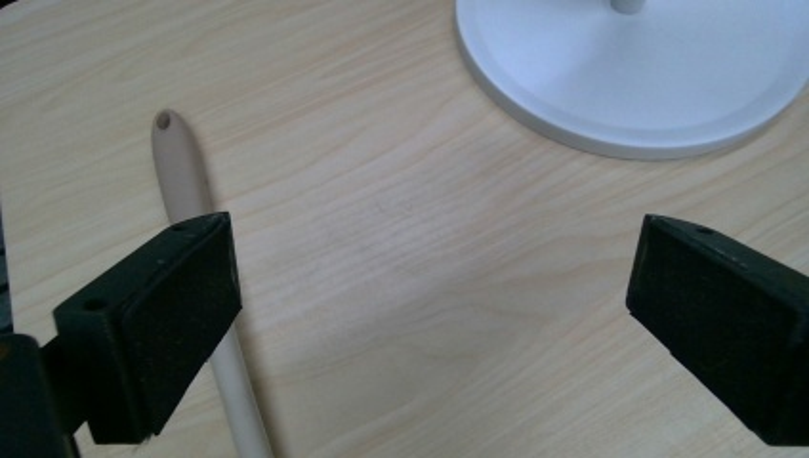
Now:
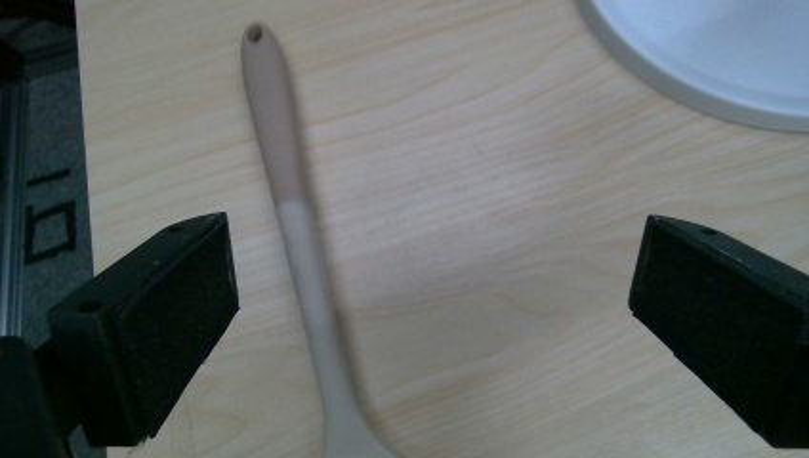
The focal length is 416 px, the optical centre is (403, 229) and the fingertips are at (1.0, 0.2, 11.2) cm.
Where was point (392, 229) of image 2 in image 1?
[304, 294]
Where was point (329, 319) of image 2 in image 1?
[247, 391]
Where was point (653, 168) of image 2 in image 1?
[540, 208]
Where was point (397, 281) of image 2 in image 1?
[312, 344]
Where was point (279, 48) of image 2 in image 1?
[189, 130]
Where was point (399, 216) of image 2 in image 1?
[311, 280]
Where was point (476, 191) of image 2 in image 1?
[380, 248]
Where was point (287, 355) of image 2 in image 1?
[212, 430]
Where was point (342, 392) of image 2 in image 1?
out of view
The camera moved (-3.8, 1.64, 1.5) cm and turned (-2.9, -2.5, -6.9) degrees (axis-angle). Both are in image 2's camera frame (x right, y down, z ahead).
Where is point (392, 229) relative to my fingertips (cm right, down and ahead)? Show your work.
Match in image 1: (304, 294)
Lens distortion: small
Corrected for the turn = (304, 294) rotated by (2.9, 2.5, 6.9) degrees = (318, 261)
Parallax in x = 318 - 392 = -74 px
Pixels from centre = 318 - 403 = -85 px
Depth = (focal length · move right - pixels from centre · move ahead) / parallax = (416 · (-3.8) - (-85) · 1.5) / (-74) = (-1580.8 - (-127.5)) / (-74) = -1453.3 / (-74) = 19.6 cm
Right of the camera = (x - centre x) · depth / focal length = (392 - 403) · 19.6 / 416 = -0.5 cm
Down from the camera = (y - centre y) · depth / focal length = (229 - 229) · 19.6 / 416 = 0.0 cm
From the fingertips = (right, down, depth) - fingertips = (-0.5, 0.0, 19.6) - (1.0, 0.2, 11.2) = (-1.5, -0.2, 8.4) cm
Is that point where the fingertips would close? no
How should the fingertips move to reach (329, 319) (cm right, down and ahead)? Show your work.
Match in image 1: (247, 391)
Lens distortion: small
Corrected for the turn = (247, 391) rotated by (2.9, 2.5, 6.9) degrees = (253, 347)
Parallax in x = 253 - 329 = -76 px
Pixels from centre = 253 - 403 = -150 px
Depth = (focal length · move right - pixels from centre · move ahead) / parallax = (416 · (-3.8) - (-150) · 1.5) / (-76) = (-1580.8 - (-225)) / (-76) = -1355.8 / (-76) = 17.8 cm
Right of the camera = (x - centre x) · depth / focal length = (329 - 403) · 17.8 / 416 = -3.2 cm
Down from the camera = (y - centre y) · depth / focal length = (319 - 229) · 17.8 / 416 = 3.9 cm
From the fingertips = (right, down, depth) - fingertips = (-3.2, 3.9, 17.8) - (1.0, 0.2, 11.2) = (-4.2, 3.7, 6.6) cm
Is that point where the fingertips would close? no
